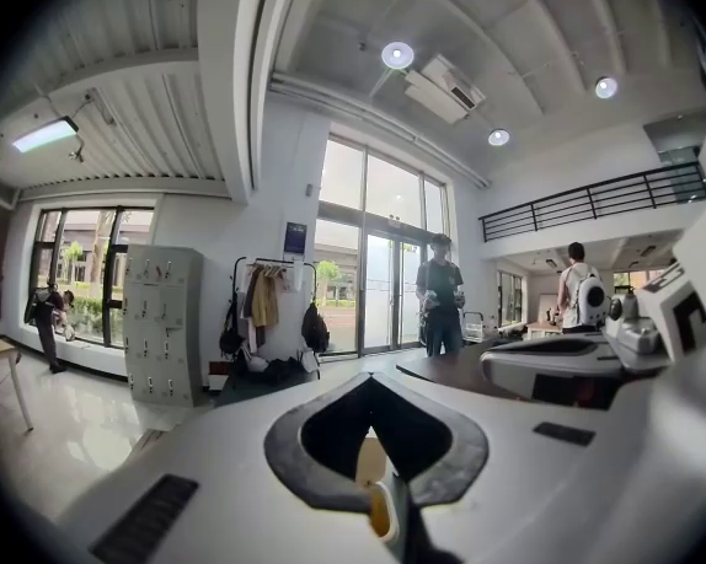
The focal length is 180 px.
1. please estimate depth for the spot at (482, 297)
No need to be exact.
The camera is 439 cm from the spot at (482, 297).
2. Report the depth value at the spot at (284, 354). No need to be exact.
Approximately 238 cm.
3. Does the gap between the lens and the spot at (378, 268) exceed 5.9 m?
No.
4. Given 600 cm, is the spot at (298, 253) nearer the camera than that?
Yes.
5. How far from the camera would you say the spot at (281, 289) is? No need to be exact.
Depth: 246 cm.
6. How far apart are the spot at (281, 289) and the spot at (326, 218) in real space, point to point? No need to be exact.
~141 cm
